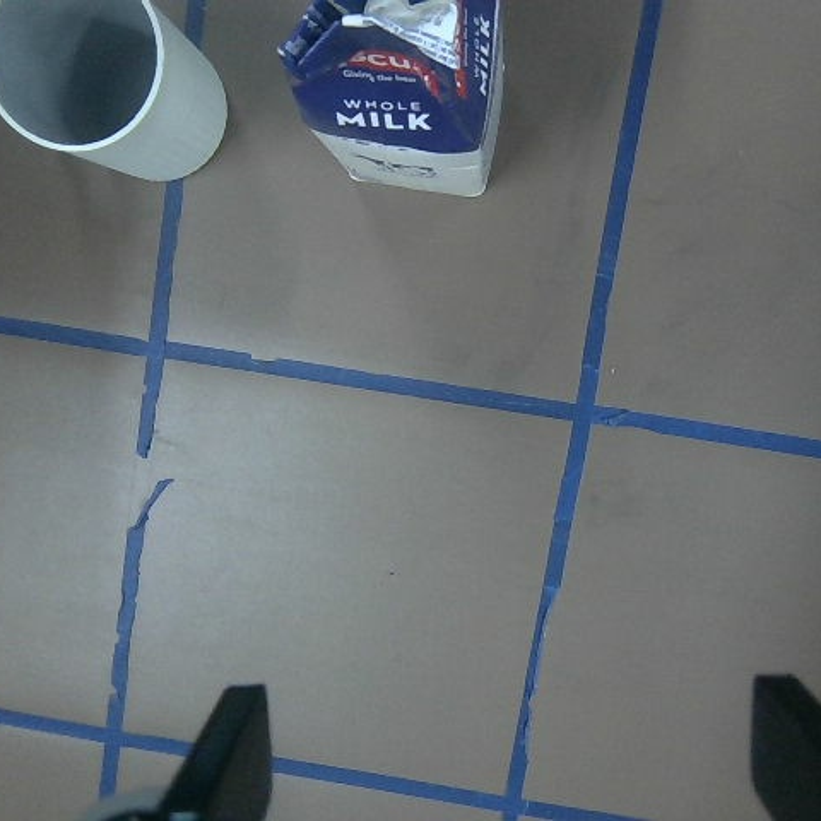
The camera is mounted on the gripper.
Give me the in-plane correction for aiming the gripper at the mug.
left: 20.2 cm and up: 21.1 cm
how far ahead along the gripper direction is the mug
28.9 cm
